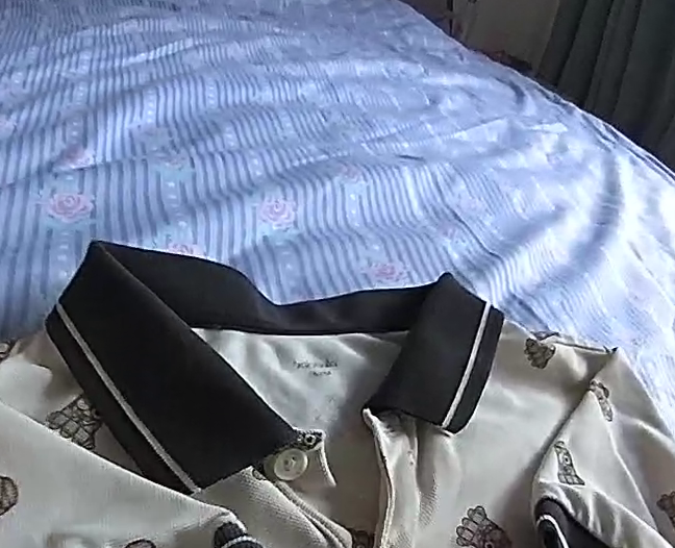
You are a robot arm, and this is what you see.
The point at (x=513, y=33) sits two hundred thirty-three centimetres from the camera.
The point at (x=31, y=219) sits twenty-six centimetres from the camera.
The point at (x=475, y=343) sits twenty-five centimetres from the camera.
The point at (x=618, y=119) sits two hundred one centimetres from the camera.
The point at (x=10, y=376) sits eighteen centimetres from the camera.
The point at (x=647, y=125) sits one hundred ninety-five centimetres from the camera.
